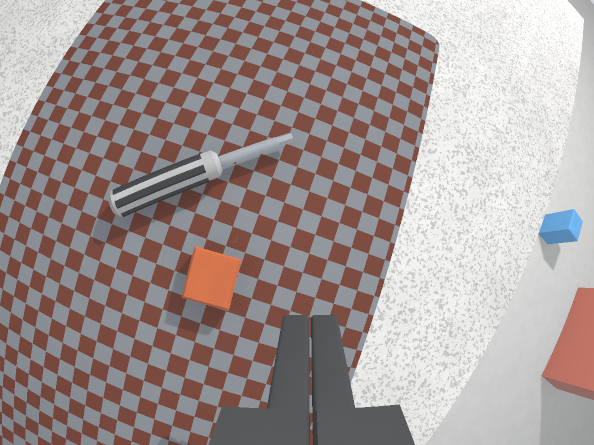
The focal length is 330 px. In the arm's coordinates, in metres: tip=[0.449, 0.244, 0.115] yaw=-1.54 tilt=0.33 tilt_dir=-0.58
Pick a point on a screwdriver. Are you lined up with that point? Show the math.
Screwdriver: pixel (182, 176)
Spot straight below the gripper: (287, 310)
Gap right in the picture ~ -0.066 m
Gap up in the picture ~ 0.080 m
Picture right, in the arm's axes = (cos(yaw), sin(yaw)) = (cos(-1.54), sin(-1.54)) = (0.031, -1.000)
Picture up, in the arm's axes = (-sin(yaw), cos(yaw)) = (1.000, 0.031)
Move = gap right * picture right + gap up * picture up = -0.066 * (0.031, -1.000) + 0.080 * (1.000, 0.031) = (0.078, 0.068) m
Target = tip + move = (0.449, 0.244) + (0.078, 0.068) = (0.527, 0.312) m
Distance to move = sqrt(0.078**2 + 0.068**2) = 0.103 m
Lined up (within 0.02 m)? 0.103 >= 0.02, so no
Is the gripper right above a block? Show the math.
Block: pixel (211, 278)
Spot straight below the gripper: (287, 310)
Gap right in the picture ~ -0.046 m
Gap up in the picture ~ 0.020 m
Picture right, in the arm's axes = (cos(yaw), sin(yaw)) = (cos(-1.54), sin(-1.54)) = (0.031, -1.000)
Picture up, in the arm's axes = (-sin(yaw), cos(yaw)) = (1.000, 0.031)
Move = gap right * picture right + gap up * picture up = -0.046 * (0.031, -1.000) + 0.020 * (1.000, 0.031) = (0.019, 0.047) m
Target = tip + move = (0.449, 0.244) + (0.019, 0.047) = (0.468, 0.291) m
Distance to move = sqrt(0.019**2 + 0.047**2) = 0.051 m
Lined up (within 0.02 m)? 0.051 >= 0.02, so no
